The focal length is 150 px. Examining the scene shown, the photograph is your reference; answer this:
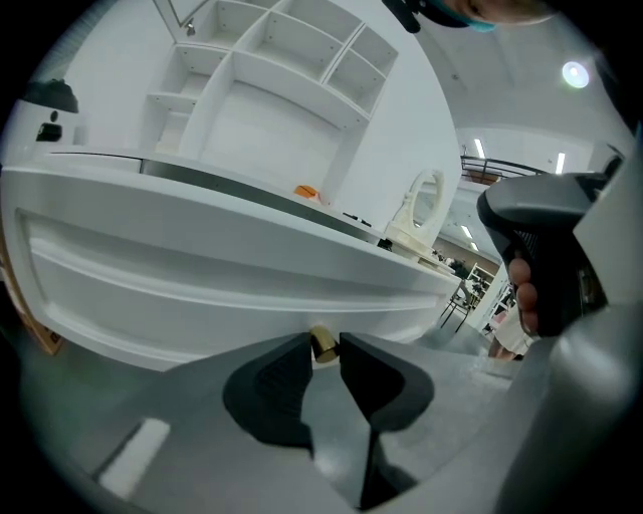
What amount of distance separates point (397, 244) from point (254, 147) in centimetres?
103.7

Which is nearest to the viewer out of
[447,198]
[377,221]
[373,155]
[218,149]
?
[218,149]

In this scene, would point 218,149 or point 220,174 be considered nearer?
point 220,174

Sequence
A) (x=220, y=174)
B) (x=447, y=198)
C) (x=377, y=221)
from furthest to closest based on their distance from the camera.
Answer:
(x=447, y=198) > (x=377, y=221) > (x=220, y=174)

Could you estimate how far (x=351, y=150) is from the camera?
2.179 ft

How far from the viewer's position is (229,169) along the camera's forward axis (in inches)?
24.48

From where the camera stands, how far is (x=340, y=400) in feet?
1.007

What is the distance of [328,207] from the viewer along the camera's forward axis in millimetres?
746

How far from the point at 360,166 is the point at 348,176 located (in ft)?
0.962

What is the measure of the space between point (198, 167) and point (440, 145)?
6.181 ft

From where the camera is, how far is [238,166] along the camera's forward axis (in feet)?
2.082

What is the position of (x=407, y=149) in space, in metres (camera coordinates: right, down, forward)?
(0.654, -0.856, 0.942)

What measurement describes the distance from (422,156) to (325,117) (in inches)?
36.64

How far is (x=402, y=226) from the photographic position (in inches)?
48.27

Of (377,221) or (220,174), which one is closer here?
(220,174)

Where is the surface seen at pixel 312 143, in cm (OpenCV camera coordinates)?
(-5.7, -64.5, 72.5)

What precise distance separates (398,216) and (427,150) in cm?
69.1

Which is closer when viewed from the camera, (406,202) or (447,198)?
(406,202)

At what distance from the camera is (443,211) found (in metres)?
1.471

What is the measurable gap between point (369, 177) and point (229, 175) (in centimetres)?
93.5

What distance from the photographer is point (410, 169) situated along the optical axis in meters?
1.046

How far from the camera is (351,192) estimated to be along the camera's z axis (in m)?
0.910

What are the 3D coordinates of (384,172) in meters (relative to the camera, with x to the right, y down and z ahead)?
(0.434, -0.618, 0.954)
